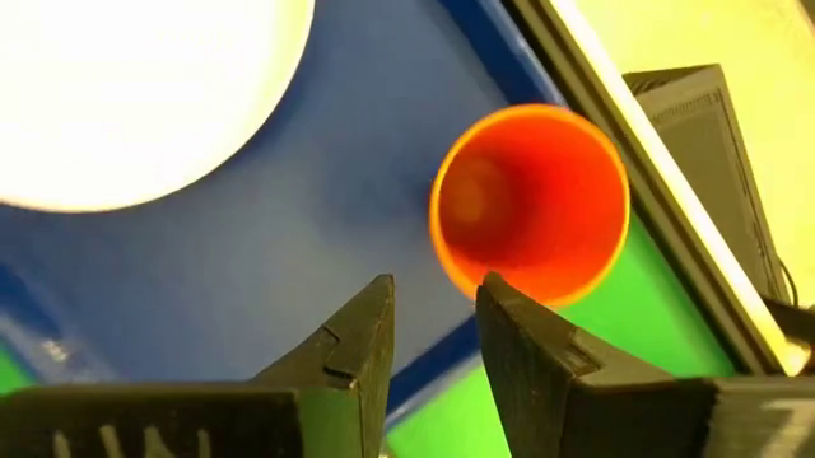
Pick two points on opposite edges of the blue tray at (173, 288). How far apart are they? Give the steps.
Physical size ≈ 34.9 cm
Edge pixels: (58, 381), (538, 67)
Size in pixels = √((538 − 58)² + (381 − 67)²) = 574 px
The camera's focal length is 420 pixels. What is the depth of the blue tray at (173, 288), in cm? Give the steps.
Depth = focal length × physical size / size in pixels = 420 × 34.9 / 574 = 25.5 cm
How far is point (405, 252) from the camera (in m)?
0.27
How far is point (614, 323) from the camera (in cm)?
28.6
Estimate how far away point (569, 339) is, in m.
0.07
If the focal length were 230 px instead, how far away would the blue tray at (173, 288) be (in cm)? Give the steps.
Depth = focal length × physical size / size in pixels = 230 × 34.9 / 574 = 14.0 cm
